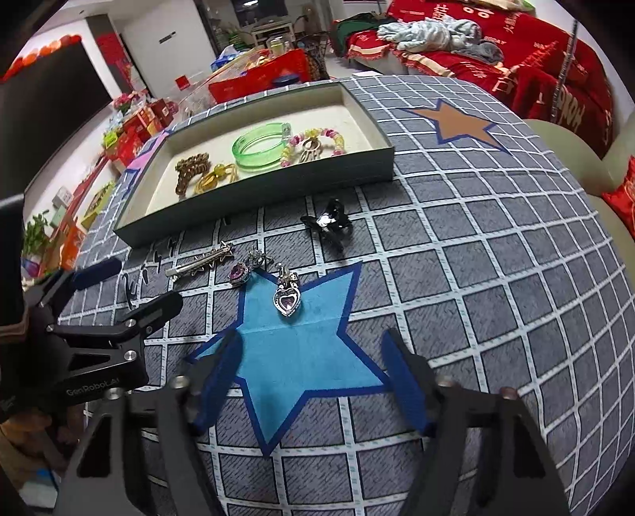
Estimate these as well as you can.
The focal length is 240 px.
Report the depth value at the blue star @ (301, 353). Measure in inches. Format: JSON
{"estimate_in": 5.6}
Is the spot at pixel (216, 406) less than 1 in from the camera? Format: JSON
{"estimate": false}
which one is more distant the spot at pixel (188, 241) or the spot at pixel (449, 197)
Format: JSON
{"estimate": "spot at pixel (188, 241)"}
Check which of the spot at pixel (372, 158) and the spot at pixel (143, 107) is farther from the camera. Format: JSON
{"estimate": "spot at pixel (143, 107)"}
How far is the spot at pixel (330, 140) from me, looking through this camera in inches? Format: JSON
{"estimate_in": 9.4}
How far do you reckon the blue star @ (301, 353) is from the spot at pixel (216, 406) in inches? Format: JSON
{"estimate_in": 2.8}
